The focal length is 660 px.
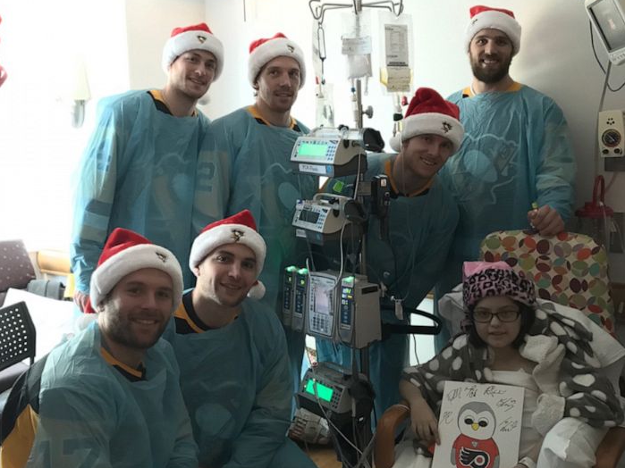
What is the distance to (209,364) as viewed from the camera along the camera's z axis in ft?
6.60

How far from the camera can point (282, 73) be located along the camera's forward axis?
2465 mm

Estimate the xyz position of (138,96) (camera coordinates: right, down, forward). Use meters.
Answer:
(-0.64, -0.51, 2.43)

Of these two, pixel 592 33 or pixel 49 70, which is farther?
pixel 49 70

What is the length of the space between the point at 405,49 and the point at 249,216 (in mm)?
950

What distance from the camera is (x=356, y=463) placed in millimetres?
2155

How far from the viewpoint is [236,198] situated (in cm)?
246

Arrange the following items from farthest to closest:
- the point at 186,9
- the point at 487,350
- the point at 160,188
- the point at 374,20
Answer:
the point at 186,9
the point at 374,20
the point at 160,188
the point at 487,350

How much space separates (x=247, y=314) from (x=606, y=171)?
4.88ft

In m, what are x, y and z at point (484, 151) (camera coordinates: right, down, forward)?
(0.65, -0.31, 2.52)

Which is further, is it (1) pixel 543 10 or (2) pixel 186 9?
(2) pixel 186 9

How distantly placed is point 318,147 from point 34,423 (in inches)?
44.1

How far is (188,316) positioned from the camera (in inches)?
79.3

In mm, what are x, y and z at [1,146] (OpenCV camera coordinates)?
(-1943, -544, 4143)

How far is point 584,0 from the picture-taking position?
8.05 feet

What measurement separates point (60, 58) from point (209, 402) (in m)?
2.66

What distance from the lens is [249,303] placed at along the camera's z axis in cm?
209

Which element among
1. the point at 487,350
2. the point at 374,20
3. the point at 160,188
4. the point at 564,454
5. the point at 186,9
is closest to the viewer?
the point at 564,454

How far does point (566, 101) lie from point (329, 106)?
102cm

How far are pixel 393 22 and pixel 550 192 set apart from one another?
3.04 ft

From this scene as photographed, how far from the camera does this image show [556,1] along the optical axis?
2563mm

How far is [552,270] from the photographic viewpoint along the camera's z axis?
225 cm
